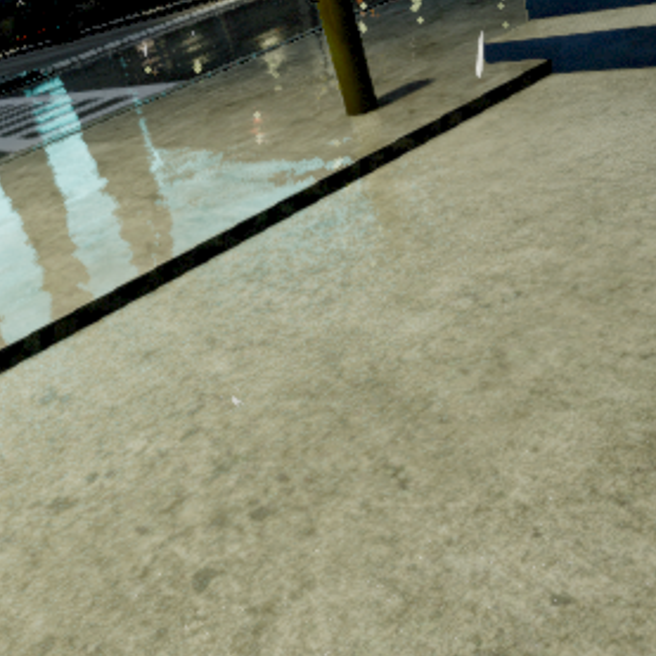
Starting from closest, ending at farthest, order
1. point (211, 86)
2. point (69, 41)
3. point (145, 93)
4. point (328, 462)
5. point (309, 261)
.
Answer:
1. point (328, 462)
2. point (309, 261)
3. point (211, 86)
4. point (145, 93)
5. point (69, 41)

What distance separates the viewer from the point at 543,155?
3683mm

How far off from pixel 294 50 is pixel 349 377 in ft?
23.2

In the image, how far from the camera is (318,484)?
2020 millimetres

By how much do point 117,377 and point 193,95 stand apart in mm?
5747

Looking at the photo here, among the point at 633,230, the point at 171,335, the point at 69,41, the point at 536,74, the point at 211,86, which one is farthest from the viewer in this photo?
the point at 69,41

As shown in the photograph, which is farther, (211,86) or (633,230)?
(211,86)

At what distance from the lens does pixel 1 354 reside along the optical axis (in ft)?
10.2

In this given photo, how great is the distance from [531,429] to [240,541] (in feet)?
2.54

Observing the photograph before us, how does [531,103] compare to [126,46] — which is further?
[126,46]

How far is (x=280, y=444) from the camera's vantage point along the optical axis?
7.24 feet

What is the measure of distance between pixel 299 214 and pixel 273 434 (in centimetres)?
186

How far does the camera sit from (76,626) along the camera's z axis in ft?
5.84

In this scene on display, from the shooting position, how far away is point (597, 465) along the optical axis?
185cm

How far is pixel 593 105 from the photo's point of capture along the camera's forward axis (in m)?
4.13

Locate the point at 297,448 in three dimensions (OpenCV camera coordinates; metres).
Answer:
(-0.10, 0.33, 2.17)

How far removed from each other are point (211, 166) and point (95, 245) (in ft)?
3.75

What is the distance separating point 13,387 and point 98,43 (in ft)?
106

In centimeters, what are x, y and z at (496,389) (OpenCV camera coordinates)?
(44, 16, 219)

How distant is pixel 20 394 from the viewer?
2.91 metres

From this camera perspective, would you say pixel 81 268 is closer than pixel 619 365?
No

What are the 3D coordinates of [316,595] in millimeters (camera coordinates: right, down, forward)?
(-39, 568, 1707)

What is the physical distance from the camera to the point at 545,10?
208 inches
